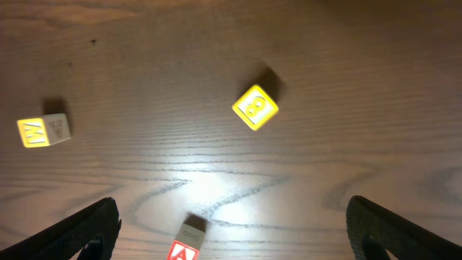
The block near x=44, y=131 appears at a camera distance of 24 cm.
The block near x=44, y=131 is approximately 3 cm in width.
